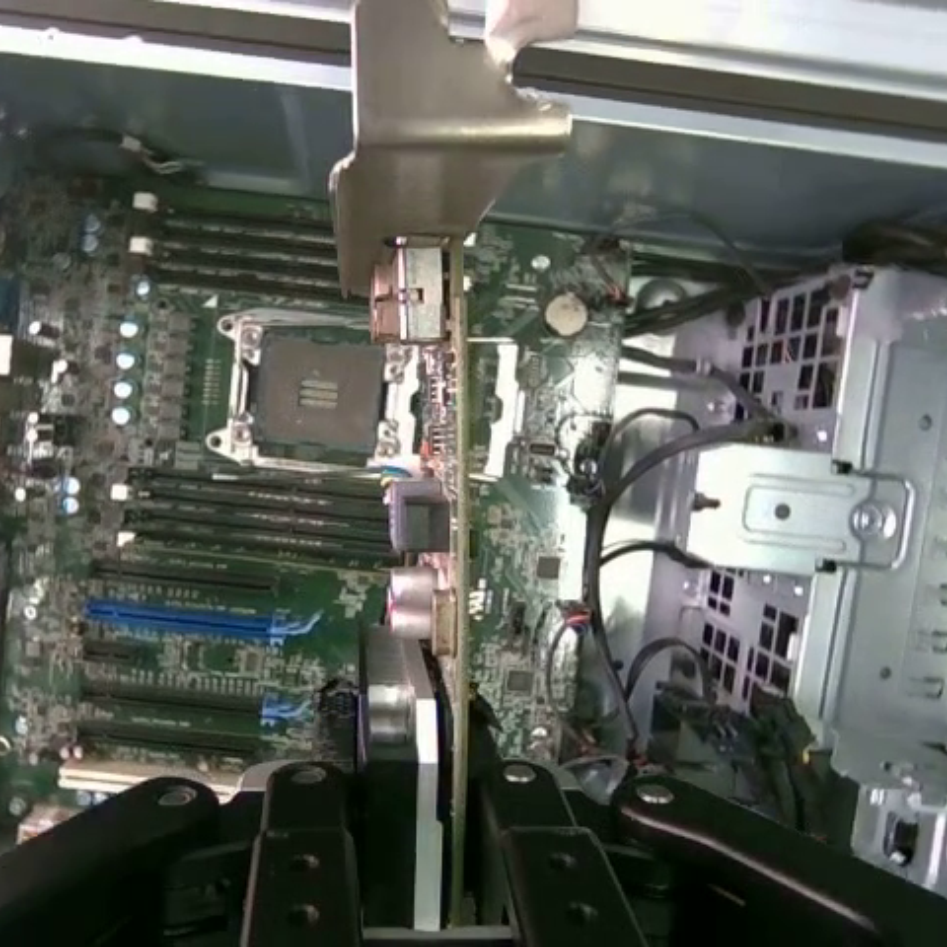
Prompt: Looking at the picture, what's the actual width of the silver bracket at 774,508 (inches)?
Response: Somewhere near 1.9 in.

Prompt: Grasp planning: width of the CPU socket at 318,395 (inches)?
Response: Around 3.4 in across.

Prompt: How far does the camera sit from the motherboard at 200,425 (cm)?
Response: Maybe 37.3 cm.

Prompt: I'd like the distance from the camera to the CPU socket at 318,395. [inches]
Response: The depth is 14.6 in.

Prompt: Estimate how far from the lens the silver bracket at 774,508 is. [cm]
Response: About 30.1 cm from the camera.

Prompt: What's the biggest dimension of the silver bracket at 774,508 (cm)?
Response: Estimated 8.5 cm.

